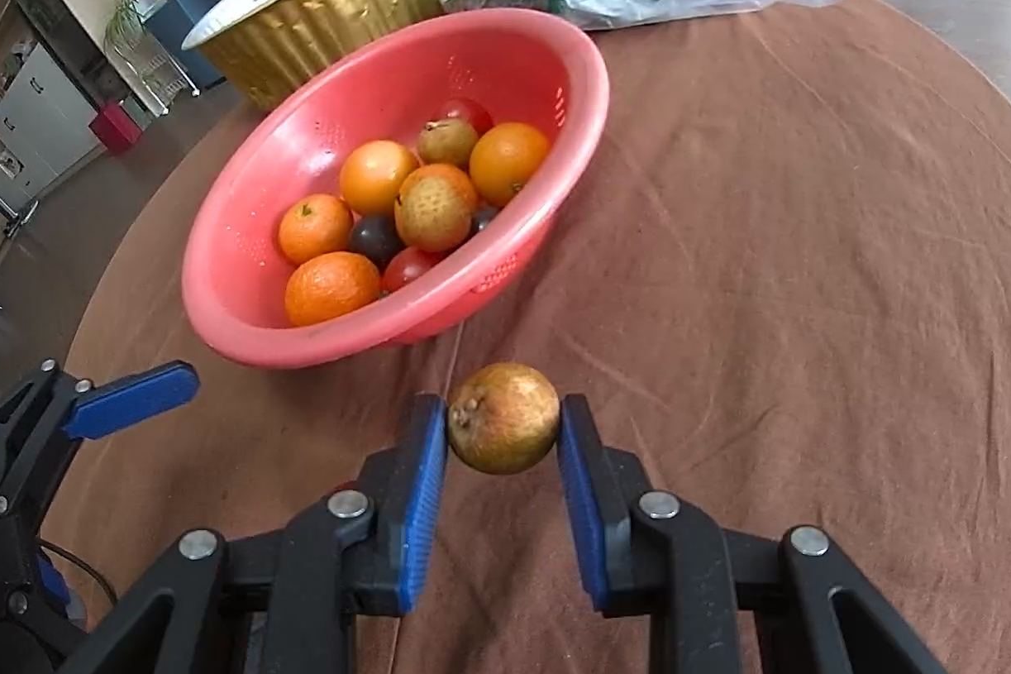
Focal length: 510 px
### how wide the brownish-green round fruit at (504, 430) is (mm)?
The brownish-green round fruit at (504, 430): about 26mm.

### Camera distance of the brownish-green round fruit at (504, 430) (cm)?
The depth is 10.8cm.

